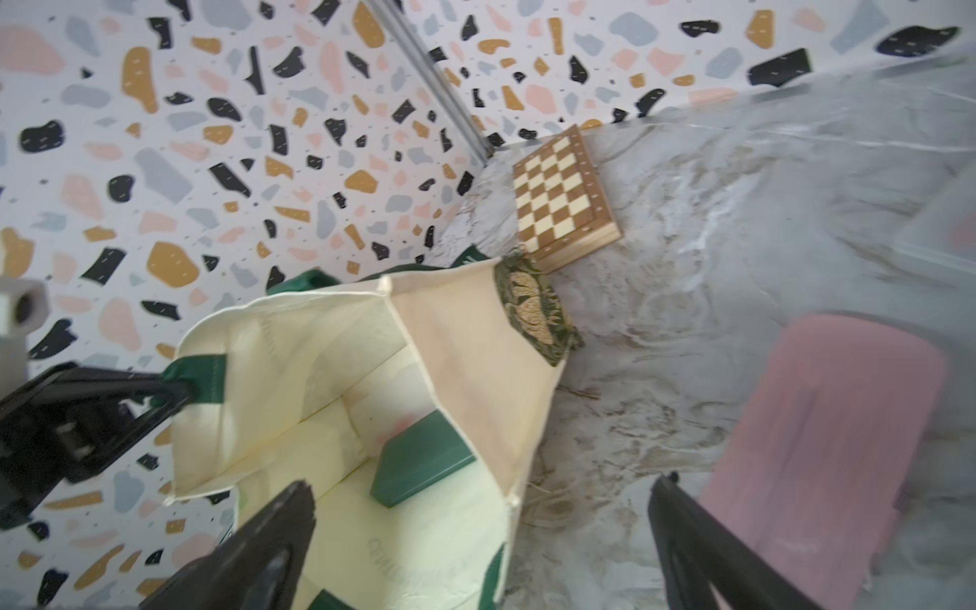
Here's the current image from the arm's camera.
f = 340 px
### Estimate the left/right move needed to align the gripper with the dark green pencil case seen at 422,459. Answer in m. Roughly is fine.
0.06 to the left

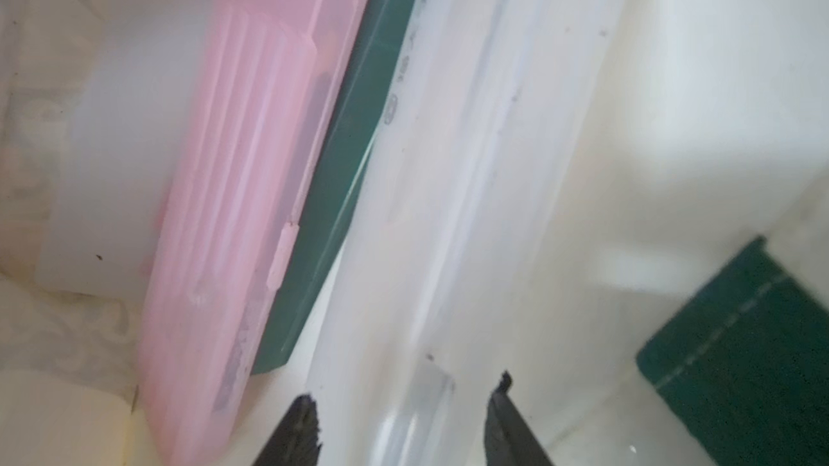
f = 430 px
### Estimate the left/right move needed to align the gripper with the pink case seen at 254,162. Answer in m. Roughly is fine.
0.06 to the left

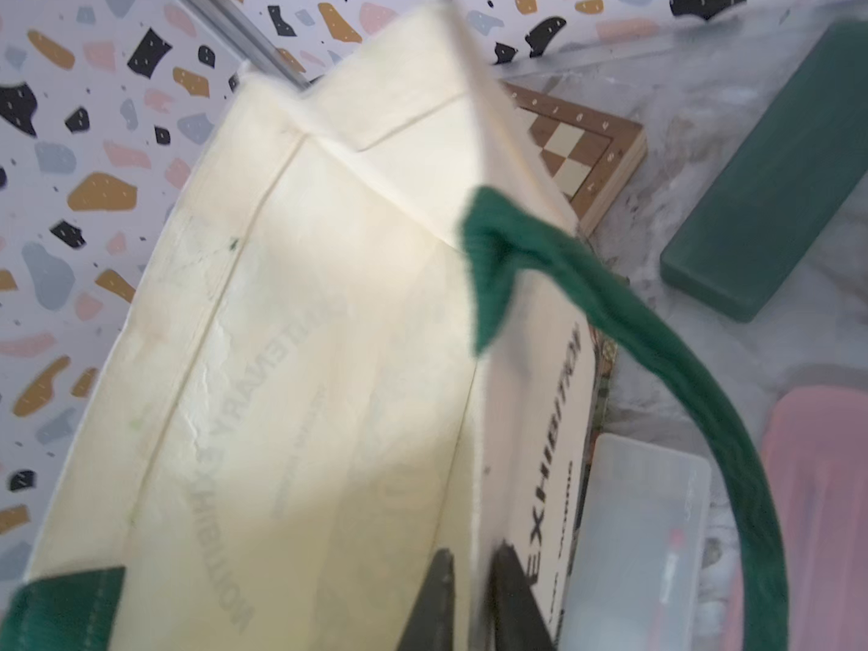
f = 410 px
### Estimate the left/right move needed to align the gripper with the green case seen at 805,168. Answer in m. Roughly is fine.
0.21 to the right

